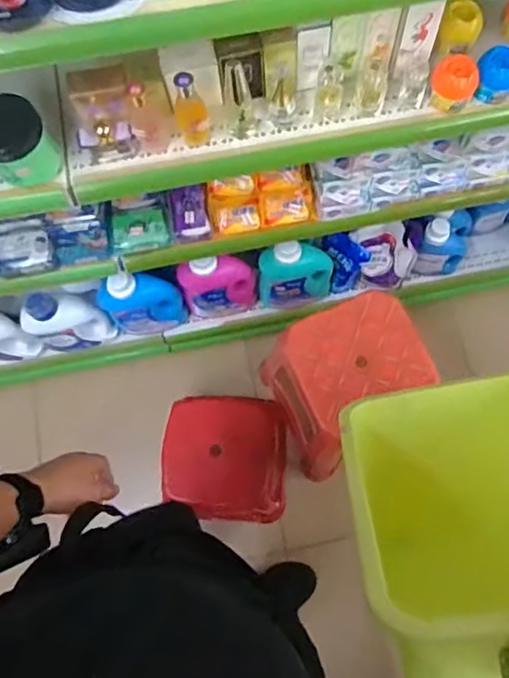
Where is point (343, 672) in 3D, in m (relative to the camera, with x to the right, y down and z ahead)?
(0.224, 0.828, 1.437)

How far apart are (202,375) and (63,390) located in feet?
1.380

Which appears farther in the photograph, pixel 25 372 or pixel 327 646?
pixel 25 372

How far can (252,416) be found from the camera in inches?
53.62

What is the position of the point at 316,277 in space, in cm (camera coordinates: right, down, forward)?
(15.6, -15.4, 140.8)

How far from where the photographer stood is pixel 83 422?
1.804m

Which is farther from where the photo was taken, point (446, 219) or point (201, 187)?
point (446, 219)

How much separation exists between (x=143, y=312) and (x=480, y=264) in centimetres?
93.5

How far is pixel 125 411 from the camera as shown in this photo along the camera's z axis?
1.799 m

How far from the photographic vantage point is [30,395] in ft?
5.815

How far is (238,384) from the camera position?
1715 millimetres

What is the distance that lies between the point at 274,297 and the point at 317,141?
60.2 centimetres

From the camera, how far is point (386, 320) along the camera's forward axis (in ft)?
3.987

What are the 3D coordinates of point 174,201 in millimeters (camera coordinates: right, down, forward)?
(-156, -270, 1120)

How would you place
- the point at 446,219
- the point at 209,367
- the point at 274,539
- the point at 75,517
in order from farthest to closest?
the point at 209,367 → the point at 274,539 → the point at 446,219 → the point at 75,517

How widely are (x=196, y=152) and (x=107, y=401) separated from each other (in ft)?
3.581

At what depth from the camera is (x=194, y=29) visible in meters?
0.662

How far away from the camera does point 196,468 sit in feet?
4.459

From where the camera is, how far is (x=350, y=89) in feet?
2.884

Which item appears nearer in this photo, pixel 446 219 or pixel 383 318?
pixel 383 318

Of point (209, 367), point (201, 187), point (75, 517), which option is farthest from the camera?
point (209, 367)

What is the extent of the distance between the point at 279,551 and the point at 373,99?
117.3cm

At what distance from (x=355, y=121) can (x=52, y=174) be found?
0.472 m
